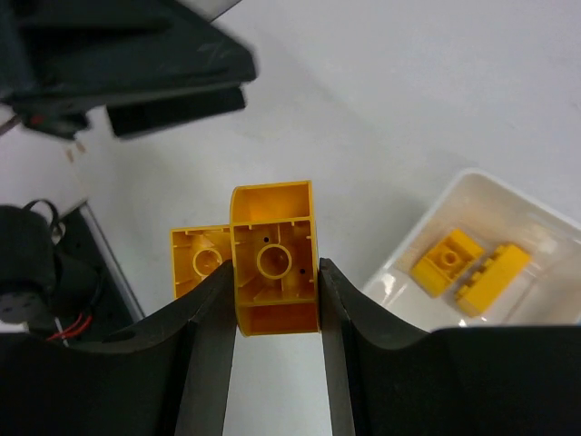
### From the camera, how far is pixel 217,235?
[A] 294 mm [B] 154 mm
B

### From the camera, how far is pixel 413,83?
[A] 283 mm [B] 409 mm
B

### From the camera, how far is pixel 483,279?
[A] 290 mm [B] 993 mm [C] 1836 mm [D] 537 mm
A

### From the camera, how far is pixel 463,300?
[A] 456 mm [B] 292 mm
B

### From the camera, how far is pixel 326,404?
[A] 150 mm [B] 216 mm [C] 312 mm
C

